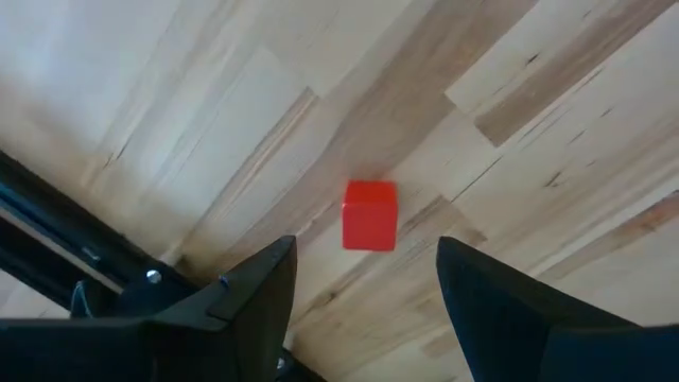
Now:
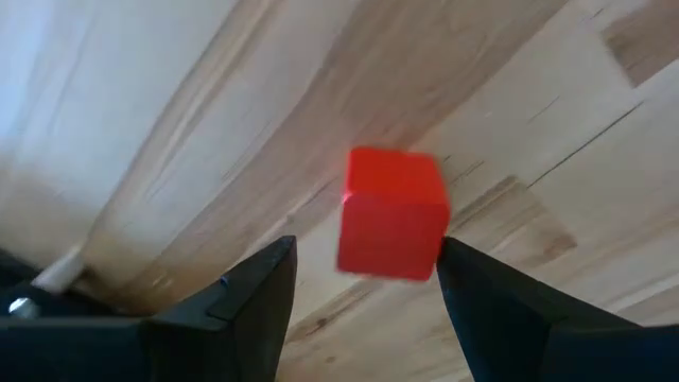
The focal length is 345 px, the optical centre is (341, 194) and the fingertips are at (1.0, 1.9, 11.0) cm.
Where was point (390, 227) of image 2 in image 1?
[369, 220]
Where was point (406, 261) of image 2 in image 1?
[381, 240]
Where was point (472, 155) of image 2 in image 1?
[416, 184]
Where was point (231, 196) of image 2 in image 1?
[279, 209]
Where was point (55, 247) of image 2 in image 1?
[166, 243]
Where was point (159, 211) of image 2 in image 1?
[235, 218]
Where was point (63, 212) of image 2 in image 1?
[176, 221]
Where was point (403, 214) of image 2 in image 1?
[375, 213]
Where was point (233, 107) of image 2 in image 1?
[283, 159]
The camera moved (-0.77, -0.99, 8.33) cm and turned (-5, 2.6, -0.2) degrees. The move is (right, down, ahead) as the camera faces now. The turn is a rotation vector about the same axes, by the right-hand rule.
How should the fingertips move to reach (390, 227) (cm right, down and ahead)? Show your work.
Match in image 1: (369, 220)
Lens distortion: small
With the camera's turn undone = (369, 220) rotated by (5, -2.6, 0.2) degrees = (353, 190)
Disparity in x = 353 - 390 = -37 px
Pixels from centre = 353 - 341 = 12 px
Depth = (focal length × move right - pixels from centre × move ahead) / disparity = (345 × (-0.77) - 12 × 8.33) / (-37) = (-265.65 - 99.96) / (-37) = -365.61 / (-37) = 9.9 cm
Right of the camera = (x - centre x) × depth / focal length = (390 - 341) × 9.9 / 345 = 1.4 cm
Down from the camera = (y - centre y) × depth / focal length = (227 - 194) × 9.9 / 345 = 0.9 cm
From the fingertips = (right, down, depth) - fingertips = (1.4, 0.9, 9.9) - (1.0, 1.9, 11.0) = (0.4, -1.0, -1.1) cm
Between the fingers? maybe
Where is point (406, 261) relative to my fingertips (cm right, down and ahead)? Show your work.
Match in image 1: (381, 240)
Lens distortion: small
With the camera's turn undone = (381, 240) rotated by (5, -2.6, 0.2) degrees = (365, 210)
Disparity in y = 210 - 261 = -51 px
Pixels from centre = 210 - 194 = 16 px
Depth = (focal length × move down - pixels from centre × move ahead) / disparity = (345 × (-0.99) - 16 × 8.33) / (-51) = (-341.55 - 133.28) / (-51) = -474.83 / (-51) = 9.3 cm
Right of the camera = (x - centre x) × depth / focal length = (406 - 341) × 9.3 / 345 = 1.8 cm
Down from the camera = (y - centre y) × depth / focal length = (261 - 194) × 9.3 / 345 = 1.8 cm
From the fingertips = (right, down, depth) - fingertips = (1.8, 1.8, 9.3) - (1.0, 1.9, 11.0) = (0.8, -0.1, -1.7) cm
Between the fingers? yes
